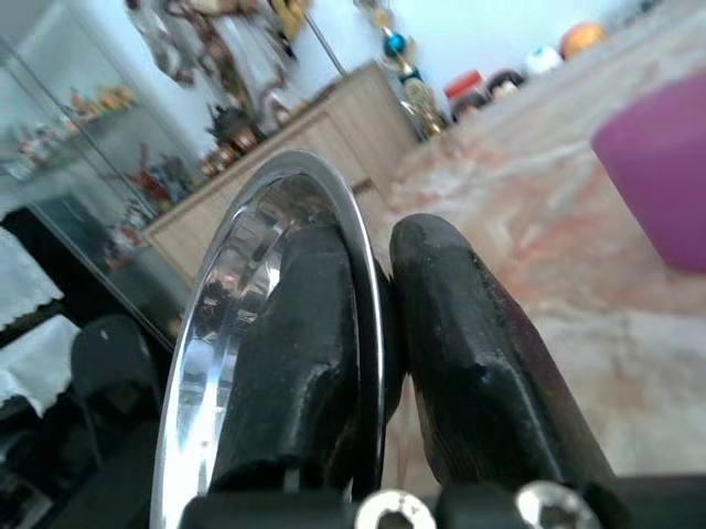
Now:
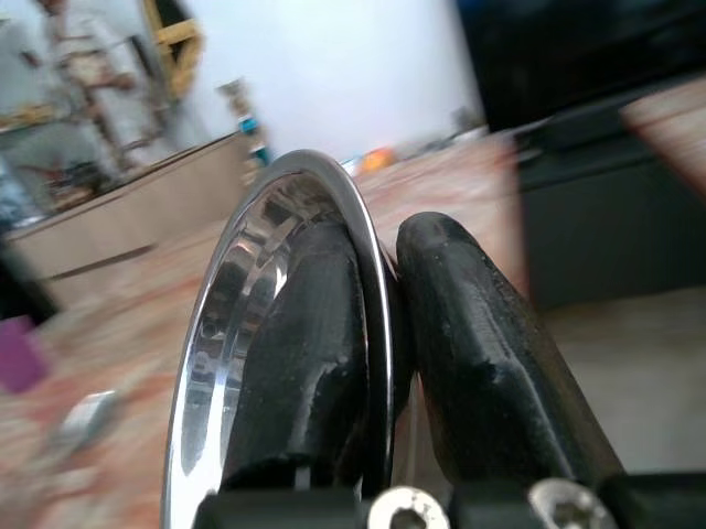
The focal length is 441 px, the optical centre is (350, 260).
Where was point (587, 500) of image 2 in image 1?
on the gripper
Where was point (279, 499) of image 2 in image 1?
on the gripper
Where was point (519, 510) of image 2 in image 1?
on the gripper
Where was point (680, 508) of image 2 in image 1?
on the gripper
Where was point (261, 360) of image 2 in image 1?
on the gripper
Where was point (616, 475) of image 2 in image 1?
on the gripper
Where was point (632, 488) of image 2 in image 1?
on the gripper
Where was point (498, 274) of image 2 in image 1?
on the gripper
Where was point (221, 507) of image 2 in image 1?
on the gripper
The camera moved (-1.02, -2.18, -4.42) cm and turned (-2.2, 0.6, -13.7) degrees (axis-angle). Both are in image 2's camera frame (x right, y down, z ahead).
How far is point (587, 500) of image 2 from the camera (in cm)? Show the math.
In image 1: it moves with the camera, so can't triangulate
Depth: about 5.3 cm
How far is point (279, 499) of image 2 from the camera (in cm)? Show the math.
In image 1: it moves with the camera, so can't triangulate
Depth: about 5.5 cm
